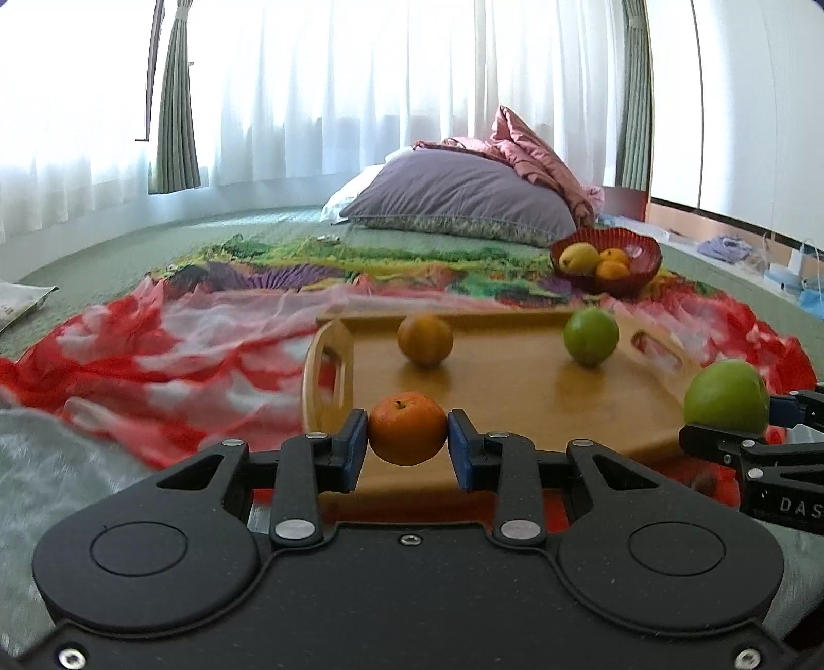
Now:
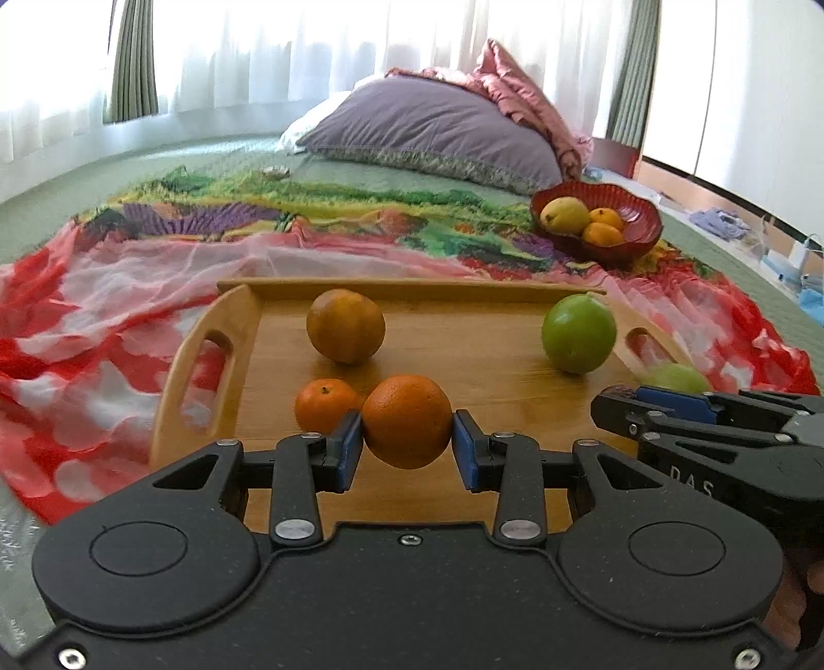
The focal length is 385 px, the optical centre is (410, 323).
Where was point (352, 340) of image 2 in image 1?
[433, 347]
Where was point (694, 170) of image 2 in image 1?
[698, 204]
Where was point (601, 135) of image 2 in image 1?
[611, 183]
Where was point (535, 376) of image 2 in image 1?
[562, 369]
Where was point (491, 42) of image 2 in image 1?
[502, 108]
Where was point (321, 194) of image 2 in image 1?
[373, 256]
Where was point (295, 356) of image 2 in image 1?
[387, 365]
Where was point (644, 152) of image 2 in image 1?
[652, 194]
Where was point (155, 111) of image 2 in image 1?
[197, 184]
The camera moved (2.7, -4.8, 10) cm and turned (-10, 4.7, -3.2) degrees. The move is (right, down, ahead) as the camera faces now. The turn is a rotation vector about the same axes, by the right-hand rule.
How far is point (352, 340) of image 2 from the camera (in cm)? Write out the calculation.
Match in image 1: (433, 347)
Lens distortion: small
With the camera's turn undone = (433, 347) rotated by (10, -4.7, 3.2) degrees = (402, 280)
Disparity in y = 280 - 340 = -60 px
Pixels from centre = 280 - 323 = -43 px
Depth = (focal length * move down - pixels from centre * move ahead) / disparity = (385 * (-4.8) - (-43) * 10) / (-60) = (-1848 - (-430)) / (-60) = -1418 / (-60) = 23.6 cm
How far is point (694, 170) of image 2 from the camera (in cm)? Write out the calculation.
Match in image 1: (698, 204)
Lens distortion: too large to triangulate
Depth by eye: about 106.8 cm
